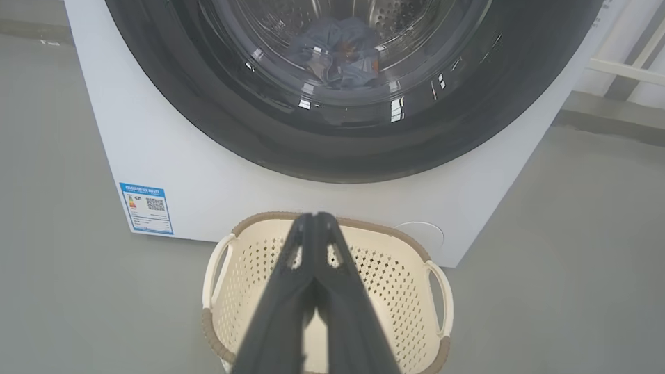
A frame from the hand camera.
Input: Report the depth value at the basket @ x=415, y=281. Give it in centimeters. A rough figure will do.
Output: 49
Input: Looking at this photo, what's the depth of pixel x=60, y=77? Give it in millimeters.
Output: 833
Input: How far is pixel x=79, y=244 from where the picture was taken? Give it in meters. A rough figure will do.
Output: 0.54
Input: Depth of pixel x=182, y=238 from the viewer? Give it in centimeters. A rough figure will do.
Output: 58
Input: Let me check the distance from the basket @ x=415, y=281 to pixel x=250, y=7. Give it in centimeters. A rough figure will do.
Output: 41
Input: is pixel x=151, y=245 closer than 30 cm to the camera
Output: no
